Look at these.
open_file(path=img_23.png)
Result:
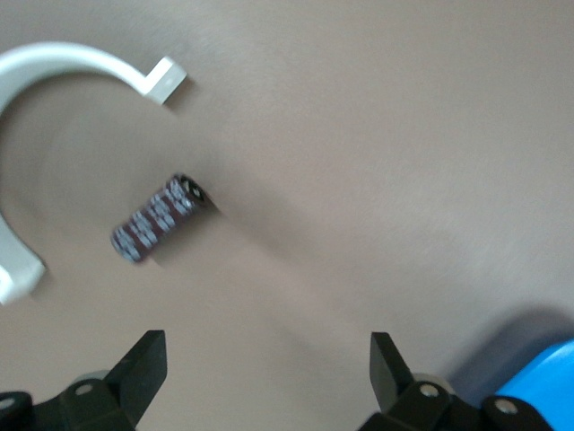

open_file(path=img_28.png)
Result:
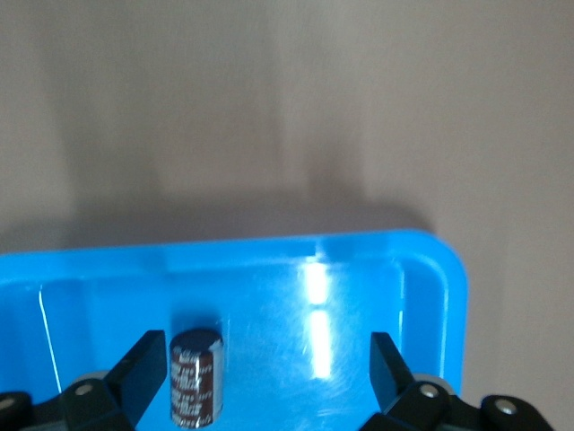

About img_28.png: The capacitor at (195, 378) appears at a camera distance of 18.5 cm.
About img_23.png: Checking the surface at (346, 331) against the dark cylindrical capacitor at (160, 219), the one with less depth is the dark cylindrical capacitor at (160, 219).
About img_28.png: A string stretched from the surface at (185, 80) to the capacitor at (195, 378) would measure 15.8 cm.
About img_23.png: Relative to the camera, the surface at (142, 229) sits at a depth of 21.8 cm.
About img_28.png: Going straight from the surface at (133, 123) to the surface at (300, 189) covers 9.6 cm.
